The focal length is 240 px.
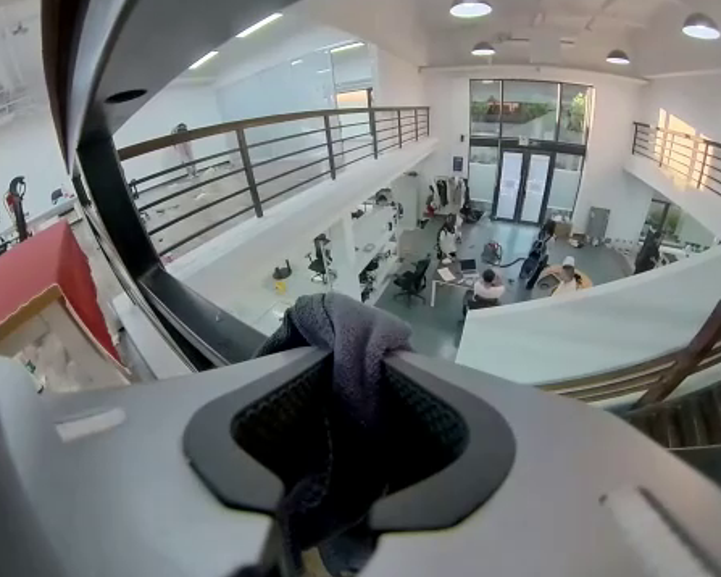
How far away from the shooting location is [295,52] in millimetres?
3117

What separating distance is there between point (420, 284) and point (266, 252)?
293.9 cm

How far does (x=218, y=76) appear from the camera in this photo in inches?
152.83

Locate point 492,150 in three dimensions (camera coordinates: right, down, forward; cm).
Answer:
(338.9, -335.1, 499.6)

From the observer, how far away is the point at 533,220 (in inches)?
221.35

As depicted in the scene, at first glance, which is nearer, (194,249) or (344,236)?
(194,249)

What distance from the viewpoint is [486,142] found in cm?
494.0

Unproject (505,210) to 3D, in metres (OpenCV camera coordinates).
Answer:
(4.017, -2.011, 5.821)

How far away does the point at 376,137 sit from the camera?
10.196ft

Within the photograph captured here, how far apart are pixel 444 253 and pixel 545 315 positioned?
2755 millimetres

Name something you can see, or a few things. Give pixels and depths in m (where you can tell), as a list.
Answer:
- grey cloth (342, 355)
- handrail (244, 128): 1.435 m

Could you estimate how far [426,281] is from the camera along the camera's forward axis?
458.0 centimetres

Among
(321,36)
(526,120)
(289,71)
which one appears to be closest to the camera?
(321,36)

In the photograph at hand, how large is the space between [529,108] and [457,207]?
3.121m

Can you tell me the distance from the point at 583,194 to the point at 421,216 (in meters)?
4.428

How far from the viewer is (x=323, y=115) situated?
2.049m

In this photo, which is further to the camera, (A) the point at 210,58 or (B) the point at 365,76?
(B) the point at 365,76

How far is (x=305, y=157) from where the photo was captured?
2.183 m
